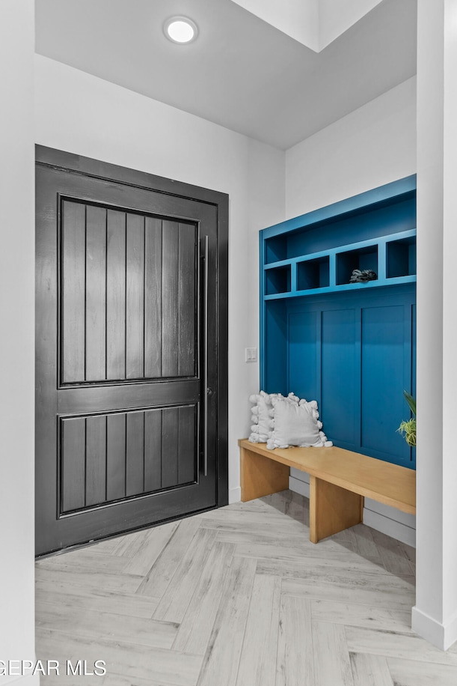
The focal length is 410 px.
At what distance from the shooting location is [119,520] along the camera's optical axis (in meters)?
2.36

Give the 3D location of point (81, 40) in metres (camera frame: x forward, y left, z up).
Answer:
(1.98, 0.72, 1.47)

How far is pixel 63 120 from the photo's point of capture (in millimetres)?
2152

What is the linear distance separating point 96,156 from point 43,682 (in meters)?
2.35

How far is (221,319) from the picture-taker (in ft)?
9.00

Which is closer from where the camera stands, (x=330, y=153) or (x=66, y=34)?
(x=66, y=34)

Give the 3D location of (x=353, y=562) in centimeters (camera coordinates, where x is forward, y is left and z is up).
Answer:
(209, -64, -112)

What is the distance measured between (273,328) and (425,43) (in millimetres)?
1838

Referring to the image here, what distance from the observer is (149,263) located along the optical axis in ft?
8.00

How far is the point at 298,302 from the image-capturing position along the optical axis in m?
2.98

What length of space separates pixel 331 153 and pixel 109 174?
1494 millimetres

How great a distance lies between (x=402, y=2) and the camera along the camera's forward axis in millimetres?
1729

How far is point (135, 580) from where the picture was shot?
194cm

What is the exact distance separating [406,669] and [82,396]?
184 centimetres

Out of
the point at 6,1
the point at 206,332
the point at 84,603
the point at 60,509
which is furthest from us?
the point at 206,332

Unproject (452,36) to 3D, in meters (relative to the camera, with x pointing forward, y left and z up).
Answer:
(1.53, -0.84, 1.15)

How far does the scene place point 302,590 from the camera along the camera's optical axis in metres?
1.86

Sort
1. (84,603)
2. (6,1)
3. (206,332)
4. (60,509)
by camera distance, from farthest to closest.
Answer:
(206,332) > (60,509) > (84,603) > (6,1)

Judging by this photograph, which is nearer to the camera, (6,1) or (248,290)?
(6,1)

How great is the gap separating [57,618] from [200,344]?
1.58 meters

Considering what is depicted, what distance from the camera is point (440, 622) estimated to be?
152 centimetres

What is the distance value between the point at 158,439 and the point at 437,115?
6.96 feet

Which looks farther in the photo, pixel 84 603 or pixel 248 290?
pixel 248 290
